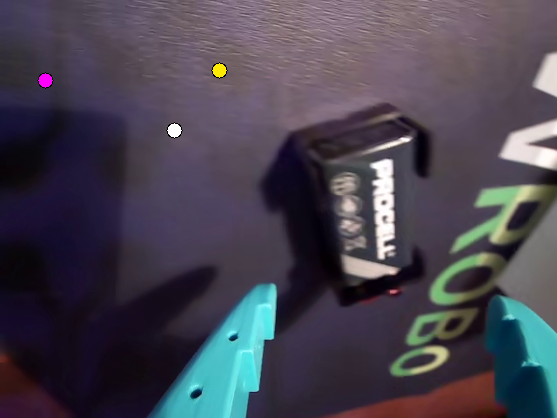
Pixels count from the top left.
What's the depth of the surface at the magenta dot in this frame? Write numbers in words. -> ten centimetres
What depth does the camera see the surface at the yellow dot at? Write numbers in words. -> eleven centimetres
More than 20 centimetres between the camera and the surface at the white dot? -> no
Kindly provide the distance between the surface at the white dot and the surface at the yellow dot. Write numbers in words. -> three centimetres
